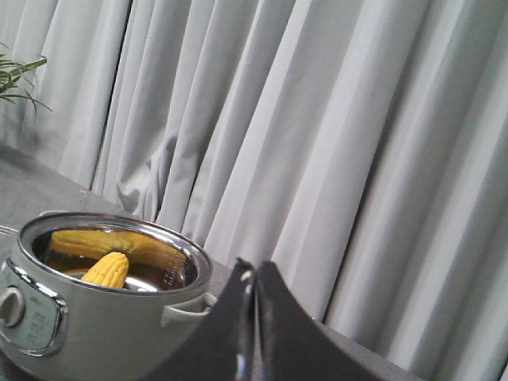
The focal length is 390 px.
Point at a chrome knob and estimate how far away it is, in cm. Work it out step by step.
Location: (11, 298)
Edge pixels: (12, 286), (12, 325)
Apparent span = 325 − 286 = 39 px
Actual span ≈ 3.8 cm
Depth = focal length × actual span ÷ apparent span = 390 × 3.8 ÷ 39 = 38.0 cm
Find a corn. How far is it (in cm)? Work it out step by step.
Location: (108, 273)
Edge pixels: (94, 265), (127, 272)
Apparent span = √((127 − 94)² + (272 − 265)²) = 34 px
Actual span ≈ 4.5 cm
Depth = focal length × actual span ÷ apparent span = 390 × 4.5 ÷ 34 = 51.6 cm
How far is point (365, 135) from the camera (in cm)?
74.1
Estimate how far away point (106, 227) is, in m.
0.59
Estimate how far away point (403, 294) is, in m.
0.74
